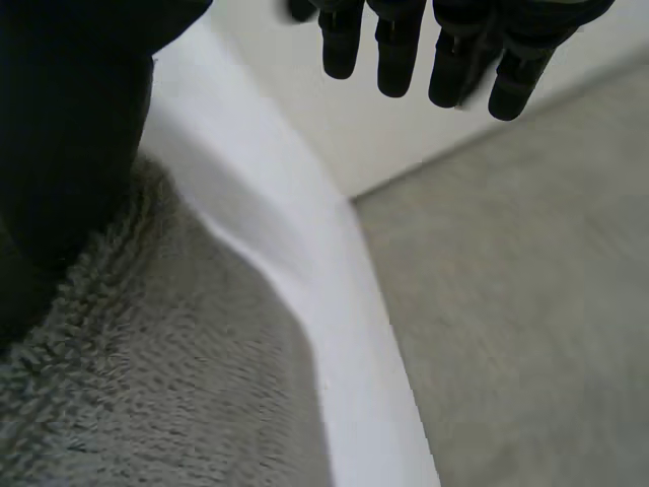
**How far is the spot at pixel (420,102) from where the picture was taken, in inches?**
31.5

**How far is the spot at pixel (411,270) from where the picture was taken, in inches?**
32.3

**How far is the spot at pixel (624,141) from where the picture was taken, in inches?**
28.5

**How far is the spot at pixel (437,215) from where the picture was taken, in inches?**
33.4

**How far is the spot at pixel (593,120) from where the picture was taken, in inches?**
30.4

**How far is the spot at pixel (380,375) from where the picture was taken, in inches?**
22.7

